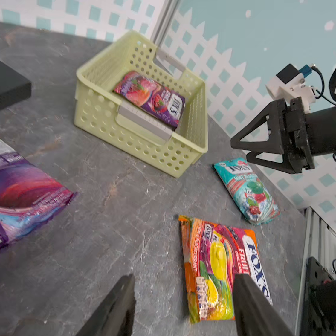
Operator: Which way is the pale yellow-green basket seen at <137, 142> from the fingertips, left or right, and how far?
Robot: left by 6.8 cm
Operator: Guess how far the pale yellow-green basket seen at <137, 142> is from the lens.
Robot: 31.3 cm
